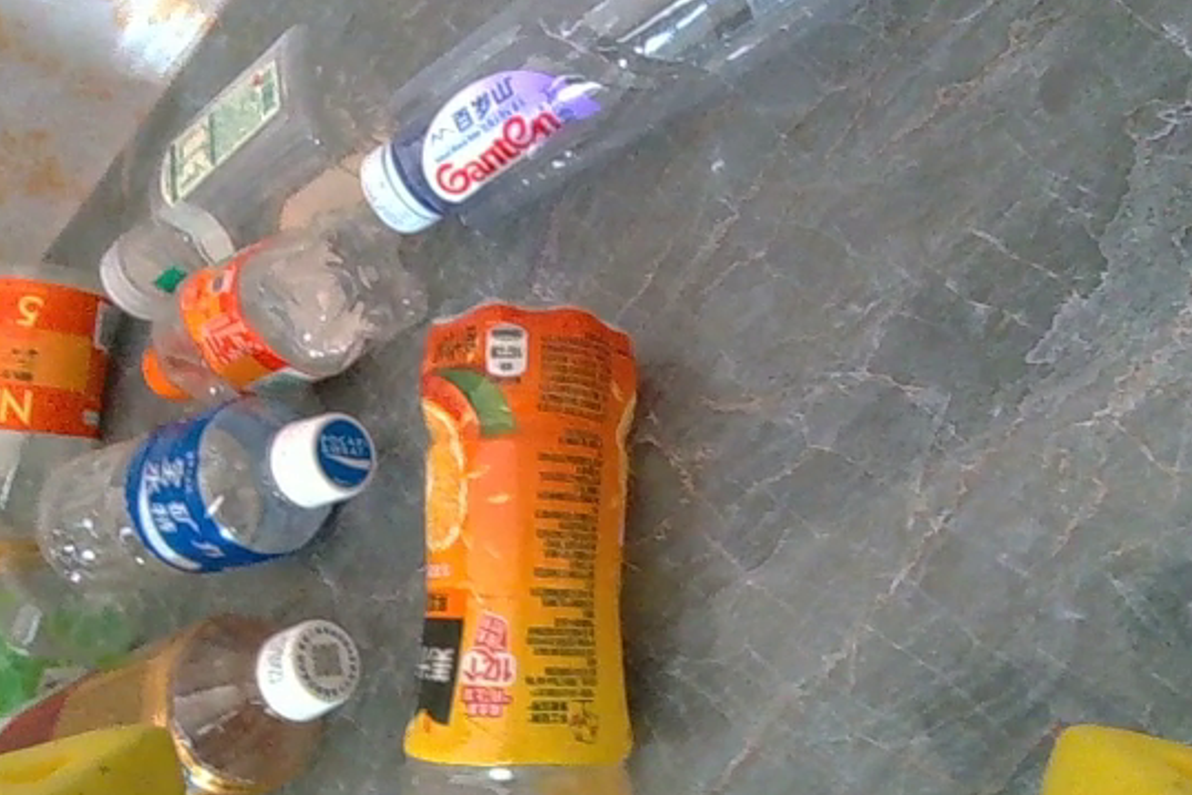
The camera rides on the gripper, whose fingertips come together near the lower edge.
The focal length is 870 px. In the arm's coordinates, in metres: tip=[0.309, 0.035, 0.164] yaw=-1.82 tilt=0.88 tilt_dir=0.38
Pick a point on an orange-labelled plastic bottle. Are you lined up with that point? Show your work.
Orange-labelled plastic bottle: pixel (523, 559)
Where the gripper would land, going straight down: (959, 690)
Offset right in the image ≈ -0.093 m
Offset up in the image ≈ 0.033 m
Image right, in the arm's axes = (cos(yaw), sin(yaw)) = (cos(-1.82), sin(-1.82)) = (-0.247, -0.969)
Image up, in the arm's axes = (-sin(yaw), cos(yaw)) = (0.969, -0.247)
Move = offset right * image right + offset up * image up = -0.093 * (-0.247, -0.969) + 0.033 * (0.969, -0.247) = (0.055, 0.082) m
Target = tip + move = (0.309, 0.035) + (0.055, 0.082) = (0.364, 0.117) m
Length of the move = sqrt(0.055^2 + 0.082^2) = 0.099 m
Lined up (within 0.02 m)? 0.099 >= 0.02, so no
